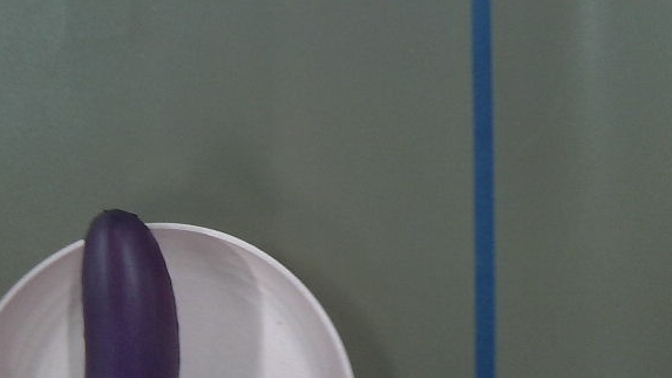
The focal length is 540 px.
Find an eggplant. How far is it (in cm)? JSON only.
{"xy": [130, 328], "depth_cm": 21.7}
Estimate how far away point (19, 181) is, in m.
0.300
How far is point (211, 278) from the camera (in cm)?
27.9
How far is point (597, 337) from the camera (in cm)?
26.7
